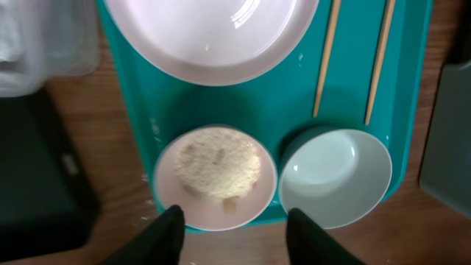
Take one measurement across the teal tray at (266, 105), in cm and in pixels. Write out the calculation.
Physical size: about 30.7 cm
Edge pixels: (124, 99), (416, 99)
Apparent size = 416 - 124 = 292 px
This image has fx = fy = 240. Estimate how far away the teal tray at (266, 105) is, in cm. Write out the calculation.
Distance = focal length * physical size / apparent size = 240 * 30.7 / 292 = 25.2 cm
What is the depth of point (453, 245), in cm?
36.1
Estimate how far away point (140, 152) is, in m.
0.255
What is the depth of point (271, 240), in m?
0.336
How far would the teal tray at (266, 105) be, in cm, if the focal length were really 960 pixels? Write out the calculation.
Distance = focal length * physical size / apparent size = 960 * 30.7 / 292 = 100.9 cm
